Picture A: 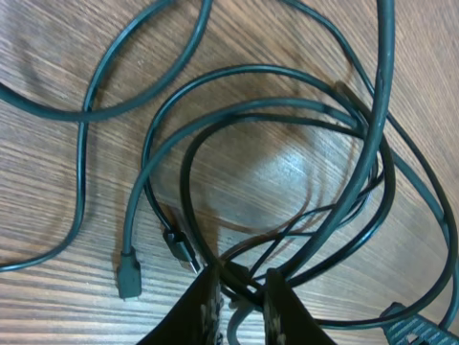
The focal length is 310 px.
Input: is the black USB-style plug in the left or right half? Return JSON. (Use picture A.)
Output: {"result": "left"}
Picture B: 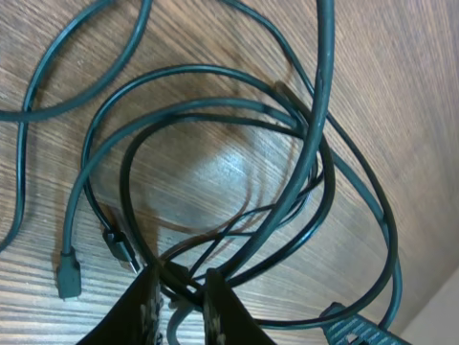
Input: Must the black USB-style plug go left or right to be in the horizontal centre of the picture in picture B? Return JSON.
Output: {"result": "right"}
